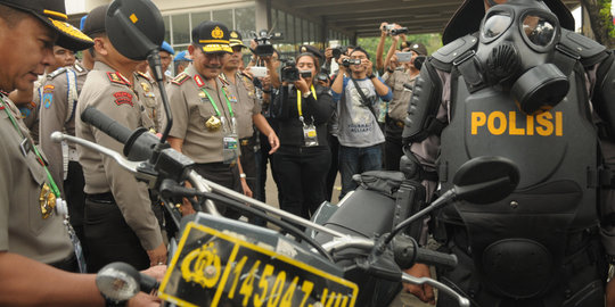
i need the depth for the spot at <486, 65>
~1.52 m

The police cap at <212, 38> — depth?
~2.76 m

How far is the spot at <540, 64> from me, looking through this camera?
~1.51 m

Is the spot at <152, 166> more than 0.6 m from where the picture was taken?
yes

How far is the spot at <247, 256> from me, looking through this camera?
~0.99 m

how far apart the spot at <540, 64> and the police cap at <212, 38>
~1.66 m

